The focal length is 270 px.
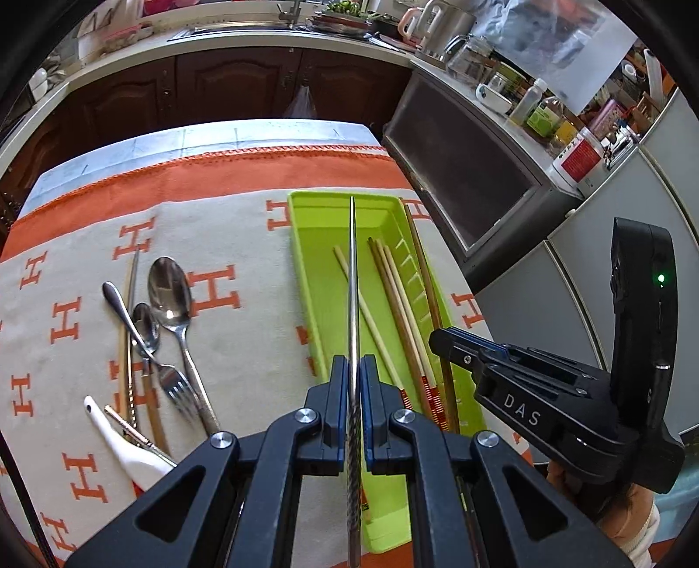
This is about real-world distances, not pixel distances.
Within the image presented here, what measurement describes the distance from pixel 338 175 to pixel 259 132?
0.156m

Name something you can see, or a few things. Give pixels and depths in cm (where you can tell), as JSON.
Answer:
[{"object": "grey metal cabinet", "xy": [480, 184], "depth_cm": 58.1}, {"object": "lime green tray", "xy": [301, 262], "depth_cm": 19.7}, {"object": "fork", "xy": [174, 385], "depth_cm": 16.6}, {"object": "metal chopstick", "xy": [353, 271]}, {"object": "white ceramic spoon", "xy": [118, 441]}, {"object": "big spoon", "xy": [168, 289], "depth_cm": 18.3}]

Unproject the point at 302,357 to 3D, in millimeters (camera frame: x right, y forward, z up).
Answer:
(-37, 211, -49)

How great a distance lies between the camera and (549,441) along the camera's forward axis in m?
0.065

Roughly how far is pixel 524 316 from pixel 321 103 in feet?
2.819

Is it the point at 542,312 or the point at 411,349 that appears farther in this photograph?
the point at 542,312

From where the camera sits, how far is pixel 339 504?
6.34 inches

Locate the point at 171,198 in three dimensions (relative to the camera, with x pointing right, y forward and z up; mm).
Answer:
(-200, 241, 111)

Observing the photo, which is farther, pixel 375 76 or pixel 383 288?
pixel 375 76

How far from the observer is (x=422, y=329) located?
0.799 ft

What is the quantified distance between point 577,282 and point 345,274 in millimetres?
509

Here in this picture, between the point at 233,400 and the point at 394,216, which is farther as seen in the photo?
the point at 394,216

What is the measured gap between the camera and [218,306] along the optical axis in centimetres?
20.9

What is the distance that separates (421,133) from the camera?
709 millimetres

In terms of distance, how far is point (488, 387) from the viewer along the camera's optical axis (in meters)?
0.100

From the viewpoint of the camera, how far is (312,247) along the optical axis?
0.855 ft

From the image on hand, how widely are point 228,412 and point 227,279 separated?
0.376ft

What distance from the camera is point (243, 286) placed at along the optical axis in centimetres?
22.4
